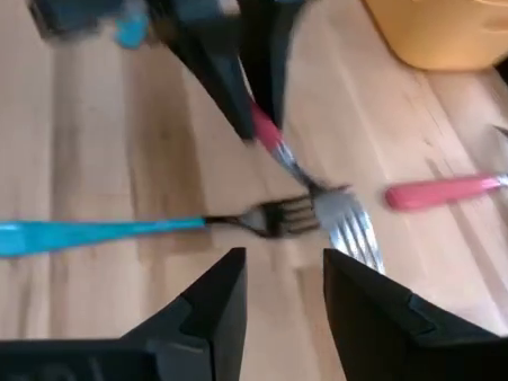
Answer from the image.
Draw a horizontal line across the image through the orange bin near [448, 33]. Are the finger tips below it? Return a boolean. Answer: True.
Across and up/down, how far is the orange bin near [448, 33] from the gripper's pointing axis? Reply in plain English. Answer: Go 148 mm right and 78 mm up.
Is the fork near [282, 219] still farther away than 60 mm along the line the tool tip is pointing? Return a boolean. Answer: True
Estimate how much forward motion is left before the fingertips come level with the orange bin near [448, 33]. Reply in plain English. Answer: 230 mm or so.
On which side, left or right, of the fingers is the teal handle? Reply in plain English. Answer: Left, judging by the image.
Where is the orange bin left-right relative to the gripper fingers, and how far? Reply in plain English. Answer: Looks like 148 mm right.
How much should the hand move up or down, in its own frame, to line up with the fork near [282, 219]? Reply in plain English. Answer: It's 38 mm down in the gripper's frame.
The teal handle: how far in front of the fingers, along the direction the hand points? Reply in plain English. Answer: About 73 mm, forward only.
